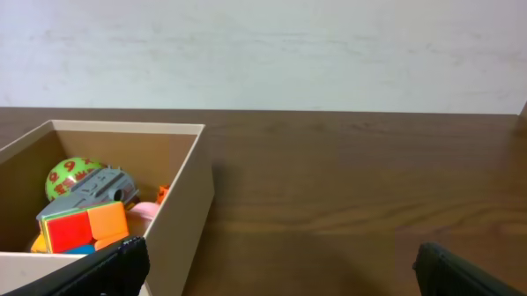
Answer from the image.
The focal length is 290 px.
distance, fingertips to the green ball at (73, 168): 12.3 inches
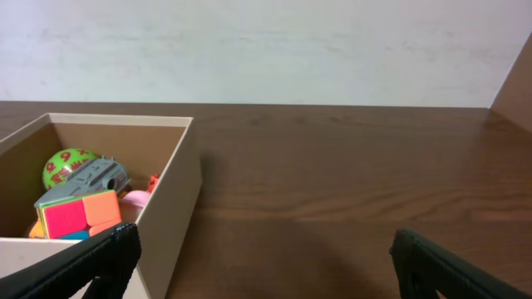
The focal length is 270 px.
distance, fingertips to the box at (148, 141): 11.5 inches
